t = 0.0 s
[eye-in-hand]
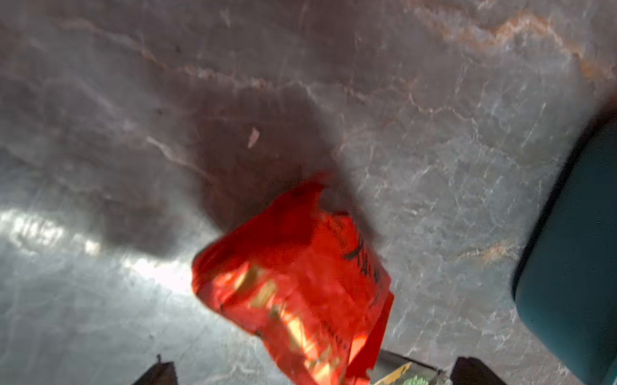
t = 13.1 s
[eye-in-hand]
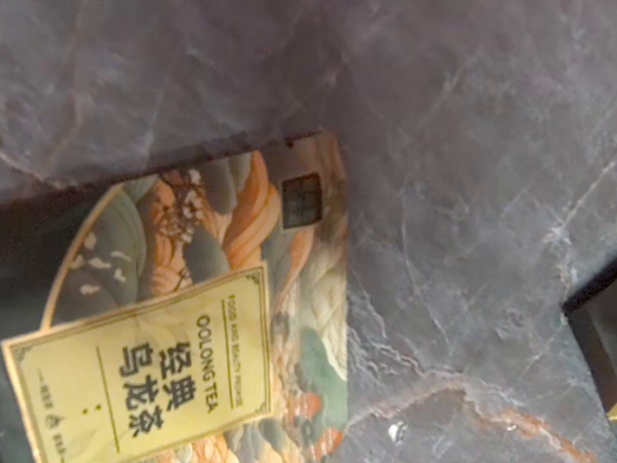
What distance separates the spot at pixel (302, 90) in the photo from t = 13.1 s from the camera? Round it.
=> 4 in.
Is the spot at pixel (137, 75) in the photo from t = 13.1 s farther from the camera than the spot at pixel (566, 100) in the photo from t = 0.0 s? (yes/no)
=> No.
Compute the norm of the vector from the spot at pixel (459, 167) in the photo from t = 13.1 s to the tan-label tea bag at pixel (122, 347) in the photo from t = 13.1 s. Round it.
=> 3 in.
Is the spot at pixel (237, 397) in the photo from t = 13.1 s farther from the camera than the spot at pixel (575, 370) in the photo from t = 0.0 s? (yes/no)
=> No.
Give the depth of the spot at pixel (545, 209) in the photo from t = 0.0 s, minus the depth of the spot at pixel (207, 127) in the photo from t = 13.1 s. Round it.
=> 3 in.
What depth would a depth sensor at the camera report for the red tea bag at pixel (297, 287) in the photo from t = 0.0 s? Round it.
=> 4 in.
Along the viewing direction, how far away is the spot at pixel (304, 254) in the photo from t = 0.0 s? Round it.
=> 4 in.
